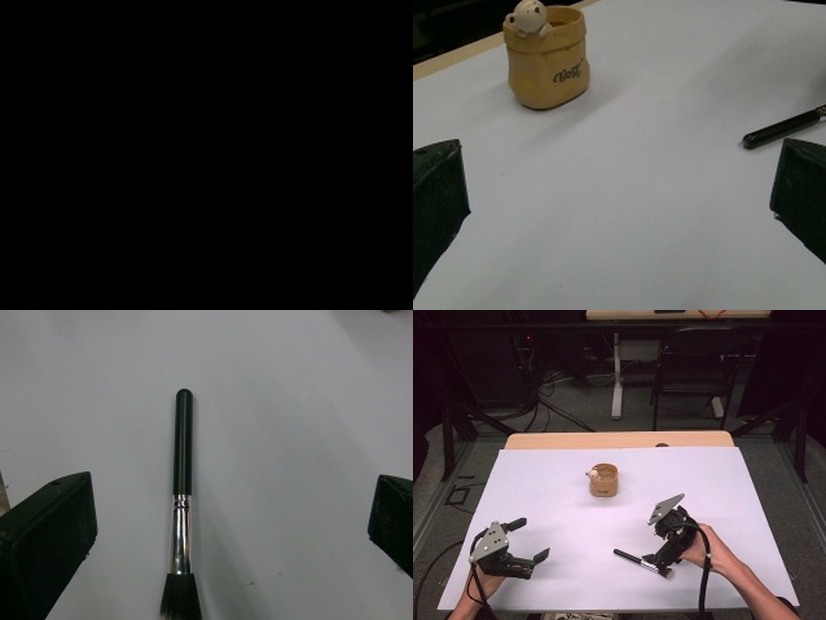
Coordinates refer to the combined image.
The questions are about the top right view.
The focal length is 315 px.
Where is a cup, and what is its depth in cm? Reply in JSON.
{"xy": [546, 57], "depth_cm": 27.9}
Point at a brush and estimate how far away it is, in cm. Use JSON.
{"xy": [806, 118], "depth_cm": 25.9}
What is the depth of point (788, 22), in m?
0.461
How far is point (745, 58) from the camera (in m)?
0.375
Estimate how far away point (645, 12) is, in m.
0.533
